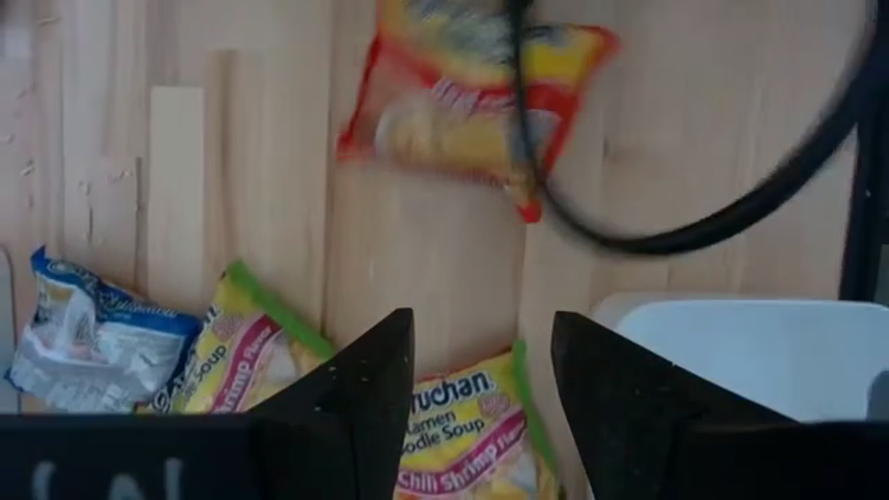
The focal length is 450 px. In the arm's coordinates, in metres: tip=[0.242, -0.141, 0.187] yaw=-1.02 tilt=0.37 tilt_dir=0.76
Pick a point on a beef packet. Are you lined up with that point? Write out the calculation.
Beef packet: pixel (466, 90)
Where the gripper would land: (487, 285)
Offset right in the picture ≈ -0.014 m
Offset up in the picture ≈ 0.130 m
Picture right, in the arm's axes = (cos(yaw), sin(yaw)) = (cos(-1.02), sin(-1.02)) = (0.523, -0.852)
Picture up, in the arm's axes = (-sin(yaw), cos(yaw)) = (0.852, 0.523)
Move = offset right * picture right + offset up * picture up = -0.014 * (0.523, -0.852) + 0.130 * (0.852, 0.523) = (0.103, 0.080) m
New position = tip + move = (0.242, -0.141) + (0.103, 0.080) = (0.345, -0.061) m
Distance to move = sqrt(0.103^2 + 0.080^2) = 0.130 m
Lined up (within 0.02 m)? 0.130 >= 0.02, so no
